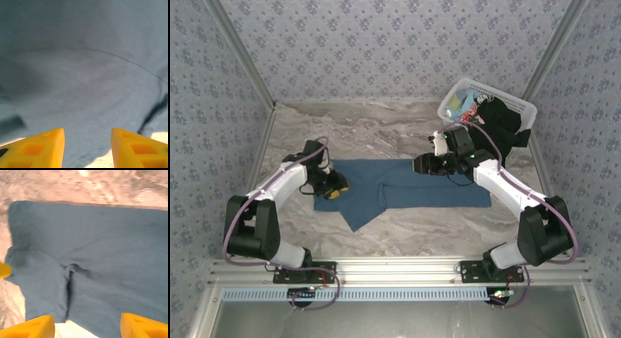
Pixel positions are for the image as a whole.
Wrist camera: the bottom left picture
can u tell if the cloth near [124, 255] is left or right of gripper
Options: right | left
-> right
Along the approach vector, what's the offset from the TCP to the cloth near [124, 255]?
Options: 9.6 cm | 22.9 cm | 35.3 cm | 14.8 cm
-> 14.8 cm
